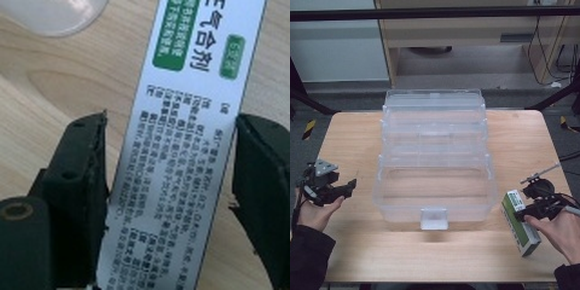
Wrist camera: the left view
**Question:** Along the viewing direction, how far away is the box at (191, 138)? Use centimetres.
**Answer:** ~10.3 cm.

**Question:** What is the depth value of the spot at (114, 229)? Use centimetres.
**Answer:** ~9.5 cm.

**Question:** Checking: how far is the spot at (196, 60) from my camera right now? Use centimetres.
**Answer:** ~10.2 cm.

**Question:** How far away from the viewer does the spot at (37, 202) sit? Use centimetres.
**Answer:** ~7.1 cm.

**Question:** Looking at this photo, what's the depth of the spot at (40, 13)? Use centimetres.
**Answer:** ~19.7 cm.

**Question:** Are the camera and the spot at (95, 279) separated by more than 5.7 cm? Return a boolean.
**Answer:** True

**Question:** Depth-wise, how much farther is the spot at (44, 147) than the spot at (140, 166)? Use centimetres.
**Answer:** ~9.6 cm.

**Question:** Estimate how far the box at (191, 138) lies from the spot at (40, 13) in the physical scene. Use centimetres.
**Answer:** ~13.2 cm.

